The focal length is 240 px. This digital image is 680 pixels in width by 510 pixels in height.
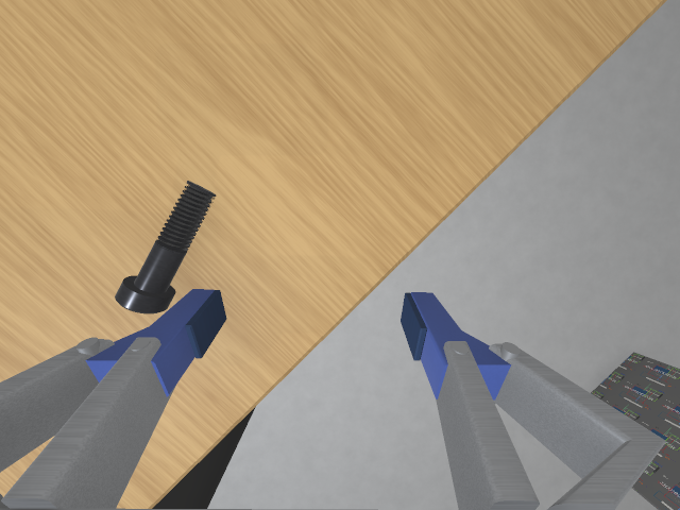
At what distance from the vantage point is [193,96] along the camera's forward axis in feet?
0.35

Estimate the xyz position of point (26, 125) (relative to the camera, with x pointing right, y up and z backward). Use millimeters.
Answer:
(-138, 57, -105)

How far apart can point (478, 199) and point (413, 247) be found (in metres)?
0.93

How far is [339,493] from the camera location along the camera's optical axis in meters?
0.93

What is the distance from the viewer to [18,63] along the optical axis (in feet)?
0.34

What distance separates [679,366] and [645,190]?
705 mm

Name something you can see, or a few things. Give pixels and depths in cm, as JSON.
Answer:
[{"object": "bolt", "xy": [166, 255], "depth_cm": 9.5}]

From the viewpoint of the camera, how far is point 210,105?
0.348ft

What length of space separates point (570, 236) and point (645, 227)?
29.4 centimetres

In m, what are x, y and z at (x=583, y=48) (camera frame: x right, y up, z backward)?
(0.111, 0.094, -0.109)

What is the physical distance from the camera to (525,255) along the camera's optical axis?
0.90 metres

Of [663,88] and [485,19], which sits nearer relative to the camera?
[485,19]

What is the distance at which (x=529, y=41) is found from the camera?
10.8cm

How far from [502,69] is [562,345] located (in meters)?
1.21

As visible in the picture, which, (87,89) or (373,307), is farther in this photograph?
(373,307)

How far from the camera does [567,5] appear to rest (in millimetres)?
108

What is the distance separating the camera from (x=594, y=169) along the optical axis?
34.98 inches
